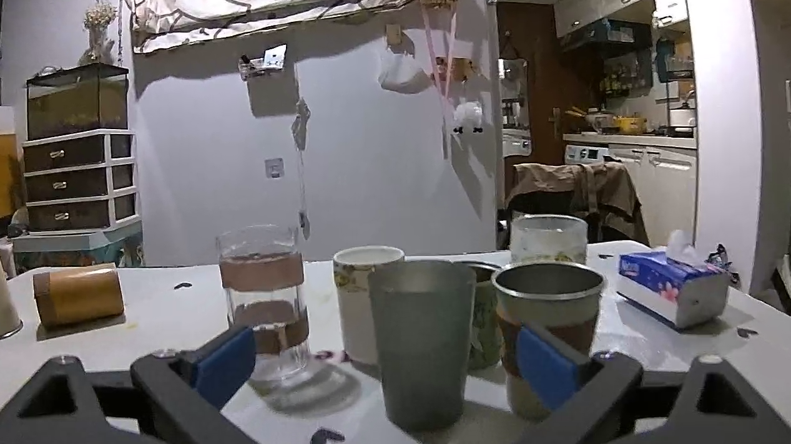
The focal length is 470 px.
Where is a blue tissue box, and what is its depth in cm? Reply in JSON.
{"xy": [687, 295], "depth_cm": 41.6}
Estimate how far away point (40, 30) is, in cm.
126.8
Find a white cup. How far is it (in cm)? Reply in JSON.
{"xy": [351, 265], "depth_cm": 40.3}
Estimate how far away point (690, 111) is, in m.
1.910
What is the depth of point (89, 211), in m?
1.163
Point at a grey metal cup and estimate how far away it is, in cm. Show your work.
Position in the image: (420, 301)
Edges: (377, 350), (470, 340)
Apparent span = sqrt((470 - 377)^2 + (350 - 340)^2) = 94 px
True span ≈ 6.5 cm
Depth = focal length * true span / apparent span = 470 * 6.5 / 94 = 32.5 cm
